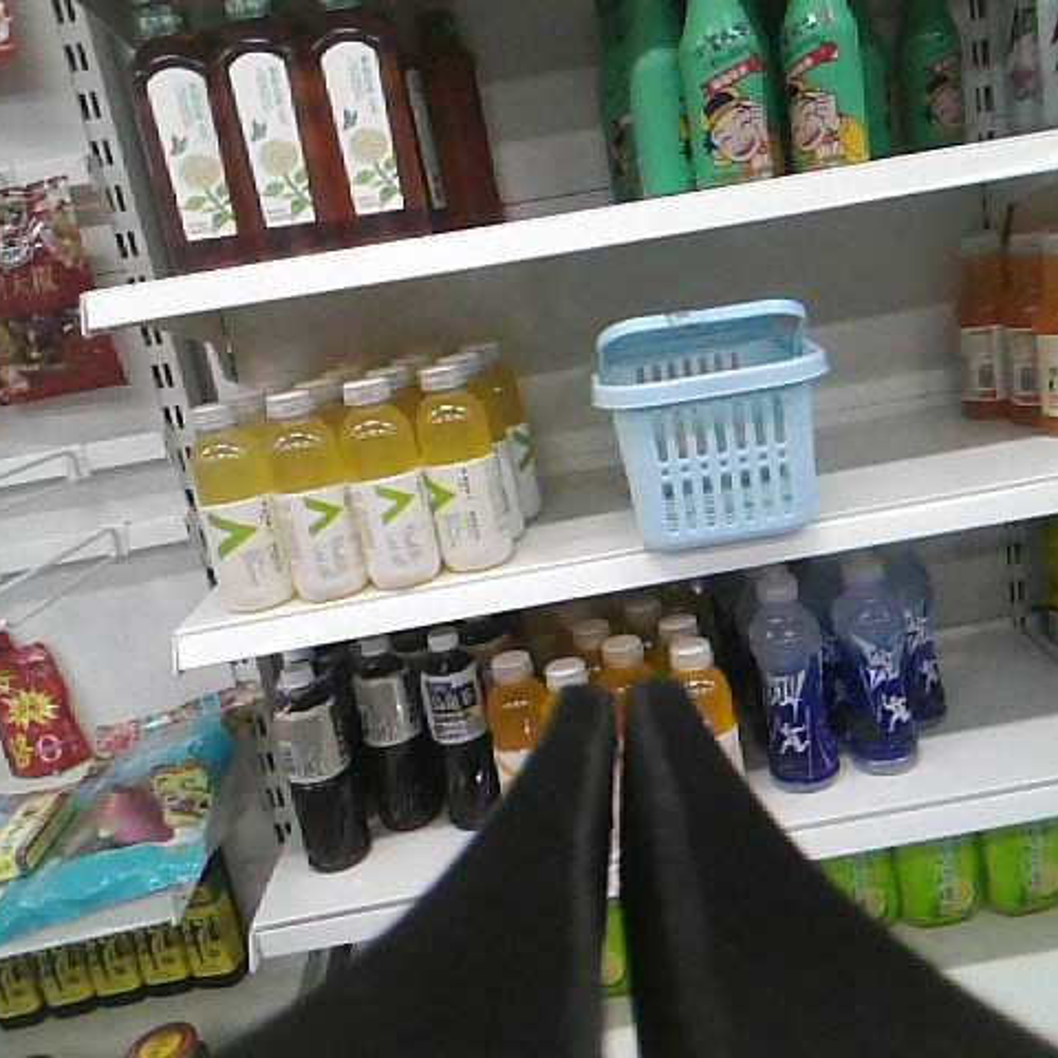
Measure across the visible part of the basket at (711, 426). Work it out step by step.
Real size: about 16.5 cm
Endpoints: (618, 440), (814, 412)
Size in the image = sqrt((814 - 618)^2 + (440 - 412)^2) = 198 px
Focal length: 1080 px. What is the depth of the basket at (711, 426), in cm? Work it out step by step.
Depth = focal length * real size / size in the image = 1080 * 16.5 / 198 = 90.0 cm
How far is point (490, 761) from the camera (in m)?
1.10
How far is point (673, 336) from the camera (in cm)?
106.0
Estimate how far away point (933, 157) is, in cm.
88.8
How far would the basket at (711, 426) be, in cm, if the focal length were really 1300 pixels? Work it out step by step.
Depth = focal length * real size / size in the image = 1300 * 16.5 / 198 = 108.3 cm
